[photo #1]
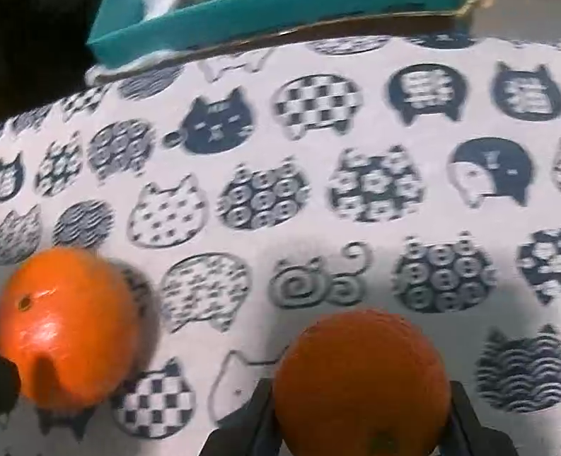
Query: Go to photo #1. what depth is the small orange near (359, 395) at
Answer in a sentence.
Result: Its depth is about 0.085 m.
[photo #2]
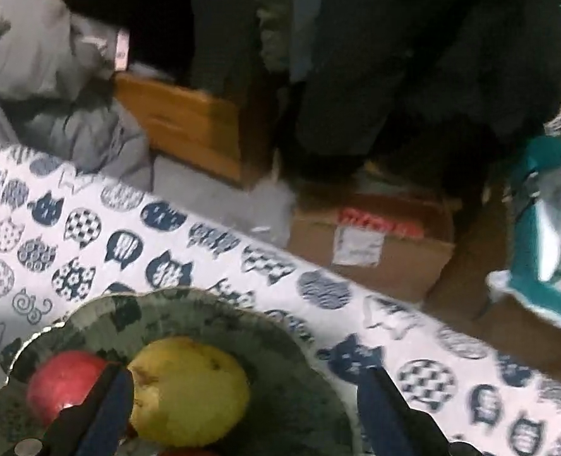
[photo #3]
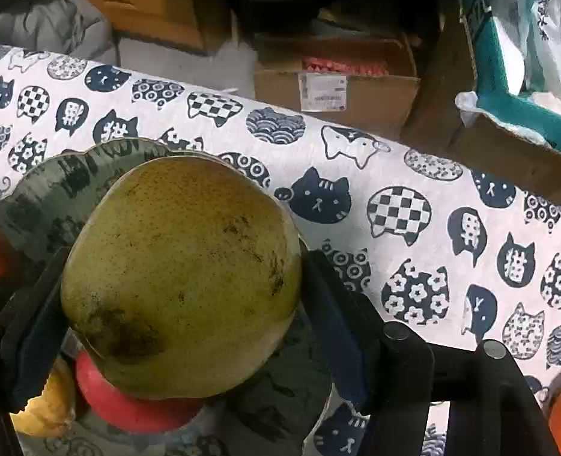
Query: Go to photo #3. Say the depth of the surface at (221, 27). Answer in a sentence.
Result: That's 0.680 m.
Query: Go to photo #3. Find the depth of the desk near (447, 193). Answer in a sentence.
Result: Its depth is about 0.215 m.
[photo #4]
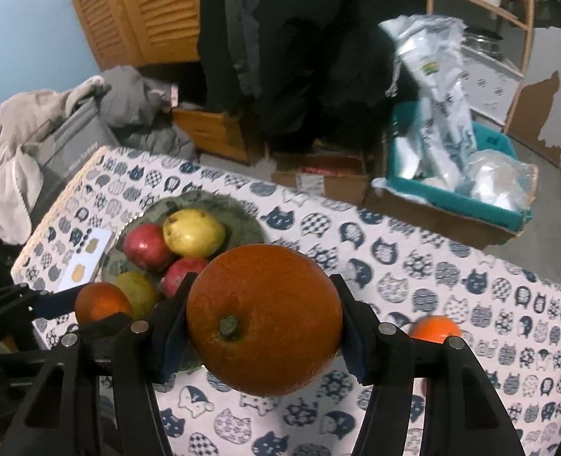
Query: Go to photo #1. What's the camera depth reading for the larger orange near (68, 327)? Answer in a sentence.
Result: Its depth is about 0.139 m.
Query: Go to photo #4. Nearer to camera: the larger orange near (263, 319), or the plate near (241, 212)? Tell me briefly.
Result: The larger orange.
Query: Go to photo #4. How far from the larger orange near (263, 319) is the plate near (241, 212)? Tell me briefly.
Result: Around 0.289 m, point to point.
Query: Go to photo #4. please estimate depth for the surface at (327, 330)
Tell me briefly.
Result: 0.081 m from the camera.
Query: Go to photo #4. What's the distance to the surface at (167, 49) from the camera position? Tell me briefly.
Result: About 0.586 m from the camera.
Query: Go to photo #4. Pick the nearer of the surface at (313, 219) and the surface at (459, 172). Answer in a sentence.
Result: The nearer one is the surface at (313, 219).
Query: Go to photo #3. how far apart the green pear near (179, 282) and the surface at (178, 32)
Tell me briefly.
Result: Approximately 0.729 m.
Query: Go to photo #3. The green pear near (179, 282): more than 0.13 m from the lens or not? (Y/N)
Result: N.
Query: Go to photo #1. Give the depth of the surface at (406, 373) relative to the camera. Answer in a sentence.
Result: It's about 0.085 m away.
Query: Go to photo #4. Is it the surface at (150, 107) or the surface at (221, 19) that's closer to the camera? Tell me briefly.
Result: Going with the surface at (221, 19).
